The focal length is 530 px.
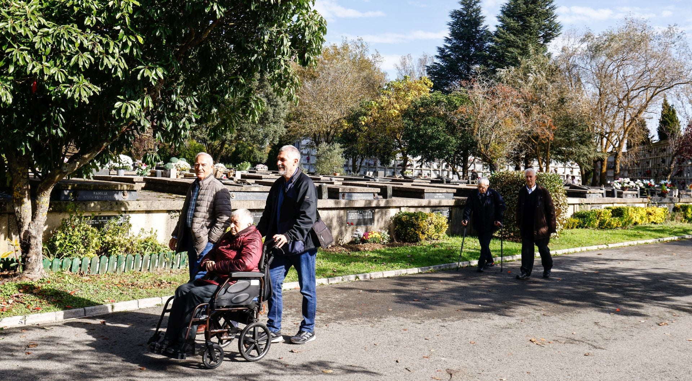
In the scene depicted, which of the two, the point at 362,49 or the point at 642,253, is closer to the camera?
the point at 642,253

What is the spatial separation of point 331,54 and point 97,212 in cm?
4473

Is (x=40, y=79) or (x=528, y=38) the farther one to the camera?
(x=528, y=38)

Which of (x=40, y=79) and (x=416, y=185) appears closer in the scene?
(x=40, y=79)

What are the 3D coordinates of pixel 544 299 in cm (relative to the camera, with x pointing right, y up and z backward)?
(294, -162, -783)

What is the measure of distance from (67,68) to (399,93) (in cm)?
3787

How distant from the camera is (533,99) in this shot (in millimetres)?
37312

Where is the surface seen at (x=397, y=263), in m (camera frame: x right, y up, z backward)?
(1.01, -1.43, -10.27)

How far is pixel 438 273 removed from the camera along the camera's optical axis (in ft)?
32.7

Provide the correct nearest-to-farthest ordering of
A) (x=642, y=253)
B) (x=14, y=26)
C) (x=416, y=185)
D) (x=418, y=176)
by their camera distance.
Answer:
(x=14, y=26) < (x=642, y=253) < (x=416, y=185) < (x=418, y=176)

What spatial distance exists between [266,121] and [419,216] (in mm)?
33080

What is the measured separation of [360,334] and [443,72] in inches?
1899

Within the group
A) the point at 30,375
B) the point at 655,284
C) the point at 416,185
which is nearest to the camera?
the point at 30,375

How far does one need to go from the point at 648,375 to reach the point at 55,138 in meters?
7.87

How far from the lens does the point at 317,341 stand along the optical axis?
5504mm

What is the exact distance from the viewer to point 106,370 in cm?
447

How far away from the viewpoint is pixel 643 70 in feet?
116

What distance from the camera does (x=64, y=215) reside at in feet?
27.5

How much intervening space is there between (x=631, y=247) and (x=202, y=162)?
44.6 ft

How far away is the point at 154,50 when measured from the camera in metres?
7.43

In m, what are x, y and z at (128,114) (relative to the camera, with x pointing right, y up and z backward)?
(-2.64, 0.93, -6.40)

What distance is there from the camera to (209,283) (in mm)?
4863

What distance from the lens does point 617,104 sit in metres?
37.0
